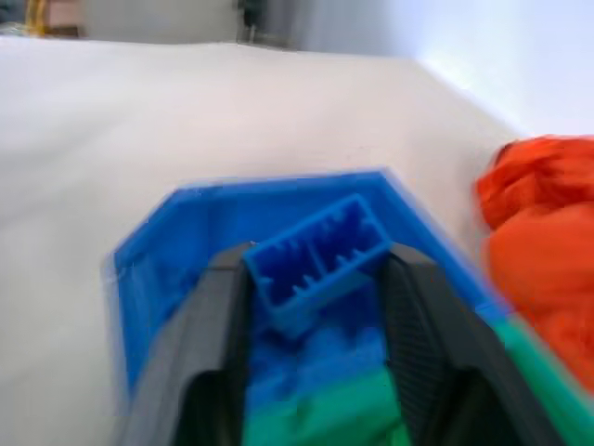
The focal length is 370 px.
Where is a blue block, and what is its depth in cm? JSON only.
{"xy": [320, 259], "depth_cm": 9.2}
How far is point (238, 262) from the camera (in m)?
0.08
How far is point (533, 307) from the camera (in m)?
0.26
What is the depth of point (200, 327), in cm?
6.3
